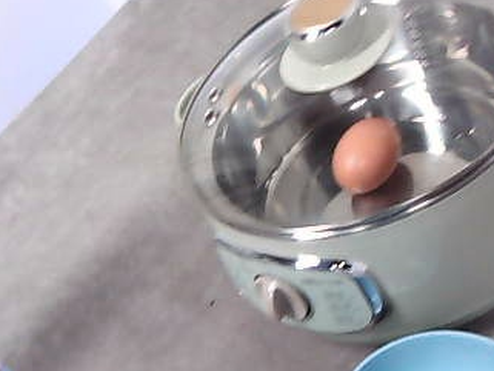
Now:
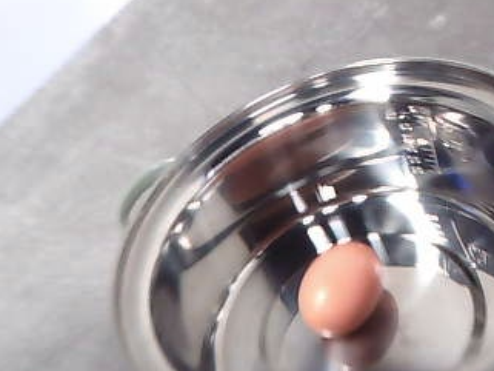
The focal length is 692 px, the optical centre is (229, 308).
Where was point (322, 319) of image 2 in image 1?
[352, 179]
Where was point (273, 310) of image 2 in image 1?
[311, 186]
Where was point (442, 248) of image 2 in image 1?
[446, 122]
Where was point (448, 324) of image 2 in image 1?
hidden
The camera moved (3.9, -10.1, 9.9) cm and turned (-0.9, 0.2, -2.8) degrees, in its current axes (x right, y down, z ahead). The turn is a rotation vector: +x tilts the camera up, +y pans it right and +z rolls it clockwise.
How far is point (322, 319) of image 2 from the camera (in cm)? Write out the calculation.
Match in image 1: (352, 179)
Lens distortion: small
With the camera's turn undone = (352, 179) rotated by (0.9, -0.2, 2.8) degrees = (356, 174)
Disparity in y = 174 − 319 = -145 px
Pixels from centre = 174 − 308 = -134 px
Depth = (focal length × move down − pixels from centre × move ahead) / disparity = (692 × (-10.1) − (-134) × 9.9) / (-145) = (-6989.2 − (-1326.6)) / (-145) = -5662.6 / (-145) = 39.1 cm
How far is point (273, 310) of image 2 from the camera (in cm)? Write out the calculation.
Match in image 1: (311, 186)
Lens distortion: small
With the camera's turn undone = (311, 186) rotated by (0.9, -0.2, 2.8) degrees = (315, 179)
Disparity in y = 179 − 310 = -131 px
Pixels from centre = 179 − 308 = -129 px
Depth = (focal length × move down − pixels from centre × move ahead) / disparity = (692 × (-10.1) − (-129) × 9.9) / (-131) = (-6989.2 − (-1277.1)) / (-131) = -5712.1 / (-131) = 43.6 cm
